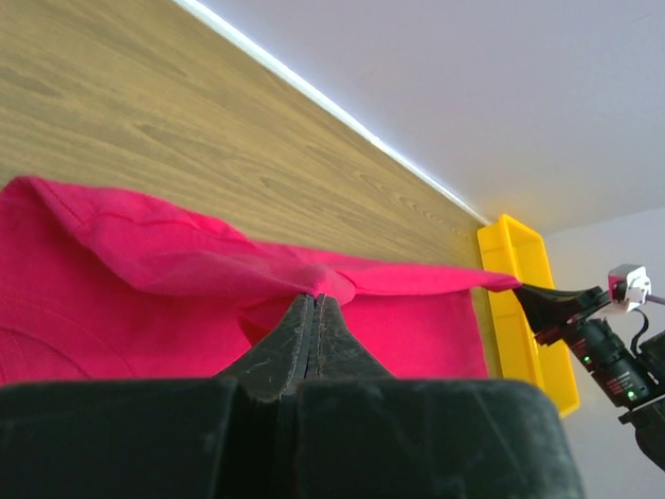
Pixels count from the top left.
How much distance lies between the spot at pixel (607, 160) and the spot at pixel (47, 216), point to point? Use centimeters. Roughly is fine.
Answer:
77
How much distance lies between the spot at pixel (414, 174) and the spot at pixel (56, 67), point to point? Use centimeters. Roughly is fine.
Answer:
50
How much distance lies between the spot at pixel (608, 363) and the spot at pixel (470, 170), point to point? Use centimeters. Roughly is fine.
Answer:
36
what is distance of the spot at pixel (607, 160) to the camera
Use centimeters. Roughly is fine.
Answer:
68
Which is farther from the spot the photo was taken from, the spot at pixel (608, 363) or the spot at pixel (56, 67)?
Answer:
spot at pixel (608, 363)
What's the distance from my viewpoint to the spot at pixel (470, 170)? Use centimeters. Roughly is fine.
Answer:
70
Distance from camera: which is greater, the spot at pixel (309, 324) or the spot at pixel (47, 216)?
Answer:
spot at pixel (47, 216)
